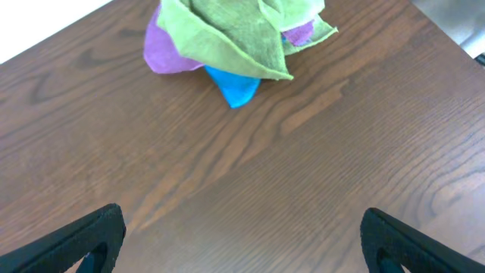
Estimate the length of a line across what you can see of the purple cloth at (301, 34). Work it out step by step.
Physical size: about 3.3 cm
Edges: (288, 40), (313, 30)
Size in pixels = sqrt((313 - 288)^2 + (40 - 30)^2) = 27 px
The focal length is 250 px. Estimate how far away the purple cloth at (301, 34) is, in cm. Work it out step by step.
Depth = focal length * physical size / size in pixels = 250 * 3.3 / 27 = 30.6 cm
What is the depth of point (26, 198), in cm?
33.4
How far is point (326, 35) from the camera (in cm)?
33.6
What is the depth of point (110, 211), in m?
0.087
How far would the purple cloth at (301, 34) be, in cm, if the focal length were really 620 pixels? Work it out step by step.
Depth = focal length * physical size / size in pixels = 620 * 3.3 / 27 = 75.8 cm
